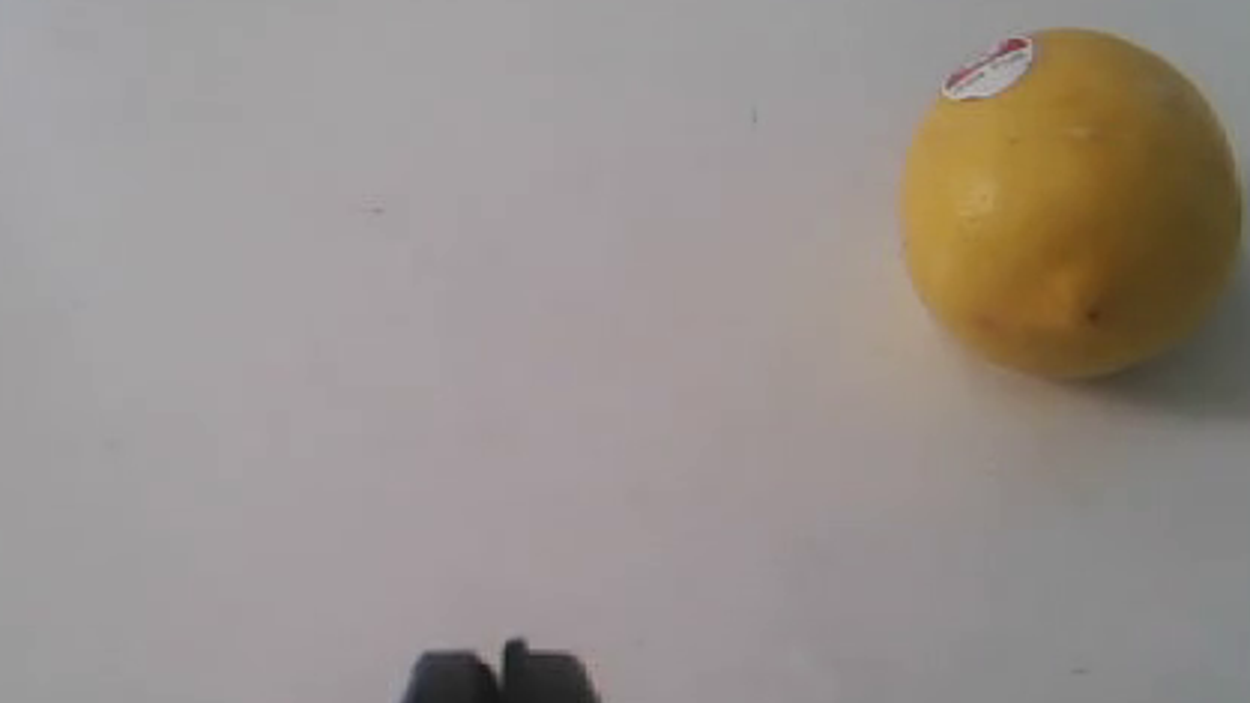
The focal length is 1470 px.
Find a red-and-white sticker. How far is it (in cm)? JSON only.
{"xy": [991, 73], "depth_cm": 25.4}
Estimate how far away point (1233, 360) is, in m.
0.270
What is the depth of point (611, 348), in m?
0.286
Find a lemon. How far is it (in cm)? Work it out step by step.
Location: (1069, 186)
Edge pixels: (1070, 31), (1070, 378)
Apparent span = 378 - 31 = 347 px
True span ≈ 5.9 cm
Distance = focal length * true span / apparent span = 1470 * 5.9 / 347 = 25.0 cm
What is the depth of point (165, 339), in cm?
30.0
